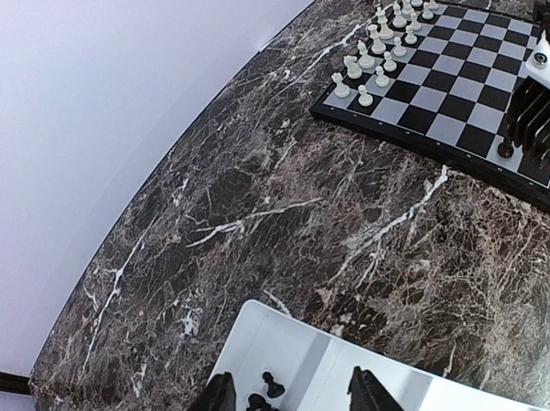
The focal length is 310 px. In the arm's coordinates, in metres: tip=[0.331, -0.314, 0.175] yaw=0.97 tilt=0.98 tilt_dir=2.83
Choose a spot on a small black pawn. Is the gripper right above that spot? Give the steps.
Small black pawn: at (275, 390)
Spot straight below the gripper: (371, 378)
Gap right in the picture ≈ -0.079 m
Gap up in the picture ≈ -0.008 m
Picture right, in the arm's axes = (cos(yaw), sin(yaw)) = (cos(0.97), sin(0.97)) = (0.565, 0.825)
Picture up, in the arm's axes = (-sin(yaw), cos(yaw)) = (-0.825, 0.565)
Move = gap right × picture right + gap up × picture up = -0.079 × (0.565, 0.825) + (-0.008) × (-0.825, 0.565) = (-0.038, -0.070) m
Goal = tip + move = (0.331, -0.314) + (-0.038, -0.070) = (0.293, -0.384) m
Length of the move = √((-0.038)² + (-0.070)²) = 0.080 m
Lined up (within 0.02 m)? 0.080 ≥ 0.02, so no
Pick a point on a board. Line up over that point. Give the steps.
Board: at (442, 107)
Spot straight below the gripper: (371, 378)
Gap right in the picture ≈ 0.112 m
Gap up in the picture ≈ 0.236 m
Picture right, in the arm's axes = (cos(yaw), sin(yaw)) = (cos(0.97), sin(0.97)) = (0.565, 0.825)
Picture up, in the arm's axes = (-sin(yaw), cos(yaw)) = (-0.825, 0.565)
Move = gap right × picture right + gap up × picture up = 0.112 × (0.565, 0.825) + 0.236 × (-0.825, 0.565) = (-0.131, 0.226) m
Goal = tip + move = (0.331, -0.314) + (-0.131, 0.226) = (0.200, -0.088) m
Length of the move = √((-0.131)² + 0.226²) = 0.261 m
Lined up to begin with (within 0.02 m)? 0.261 ≥ 0.02, so no
